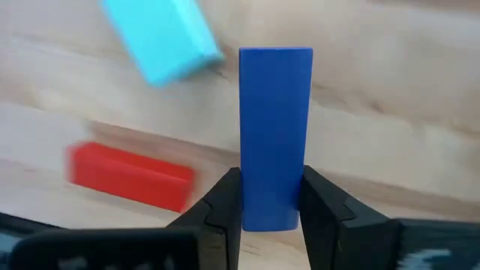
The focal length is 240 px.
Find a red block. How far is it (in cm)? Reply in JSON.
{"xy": [131, 176], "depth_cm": 14.5}
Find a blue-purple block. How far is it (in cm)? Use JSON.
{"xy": [275, 135], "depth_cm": 8.6}
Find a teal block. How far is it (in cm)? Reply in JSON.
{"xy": [161, 37], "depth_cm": 9.9}
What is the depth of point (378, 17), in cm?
11.1
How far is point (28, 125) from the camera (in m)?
0.162
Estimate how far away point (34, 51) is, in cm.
14.2
